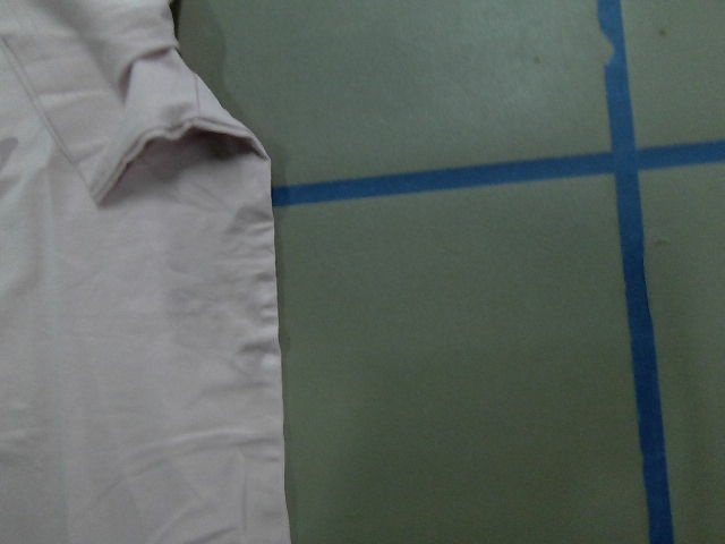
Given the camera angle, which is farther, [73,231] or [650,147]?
[73,231]

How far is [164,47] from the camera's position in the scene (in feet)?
0.829

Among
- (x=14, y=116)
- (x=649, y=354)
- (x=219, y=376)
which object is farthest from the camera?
(x=14, y=116)

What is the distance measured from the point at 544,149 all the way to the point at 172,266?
0.183 meters

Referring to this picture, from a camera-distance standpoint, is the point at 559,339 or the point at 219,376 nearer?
the point at 559,339

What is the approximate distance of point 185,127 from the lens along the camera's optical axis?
239 mm

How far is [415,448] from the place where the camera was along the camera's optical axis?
23.4 cm

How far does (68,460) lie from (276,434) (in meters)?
0.106

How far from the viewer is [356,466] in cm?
23.7

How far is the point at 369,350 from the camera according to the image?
0.789ft

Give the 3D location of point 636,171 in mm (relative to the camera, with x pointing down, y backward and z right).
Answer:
(-43, -230, 119)

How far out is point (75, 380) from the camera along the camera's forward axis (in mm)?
258

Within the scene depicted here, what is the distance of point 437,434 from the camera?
9.17 inches

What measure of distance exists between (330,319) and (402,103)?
107 millimetres

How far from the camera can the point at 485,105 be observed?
242 mm

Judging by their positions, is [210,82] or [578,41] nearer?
[578,41]

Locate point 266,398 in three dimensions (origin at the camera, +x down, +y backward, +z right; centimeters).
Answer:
(6.0, -24.5, -4.5)

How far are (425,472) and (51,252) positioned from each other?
0.213m

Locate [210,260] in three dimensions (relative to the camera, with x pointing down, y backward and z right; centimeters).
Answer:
(-0.5, -25.3, -7.4)

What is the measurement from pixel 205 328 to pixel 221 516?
3.46 inches

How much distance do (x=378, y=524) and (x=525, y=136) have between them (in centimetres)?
18.6

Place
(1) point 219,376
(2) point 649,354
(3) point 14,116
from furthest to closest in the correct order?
(3) point 14,116 > (1) point 219,376 > (2) point 649,354

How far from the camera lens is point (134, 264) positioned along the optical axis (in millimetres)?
258
